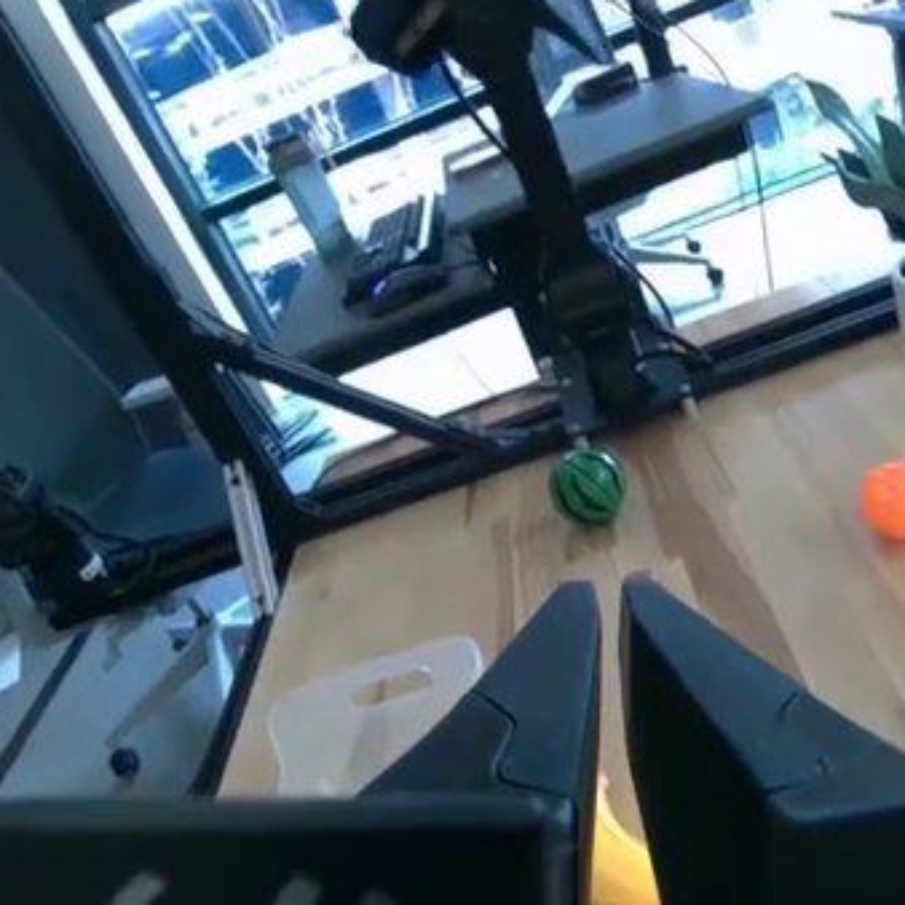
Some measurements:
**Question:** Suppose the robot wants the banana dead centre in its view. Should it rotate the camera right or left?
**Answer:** Right.

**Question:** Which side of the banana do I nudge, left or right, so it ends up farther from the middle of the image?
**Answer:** Left.

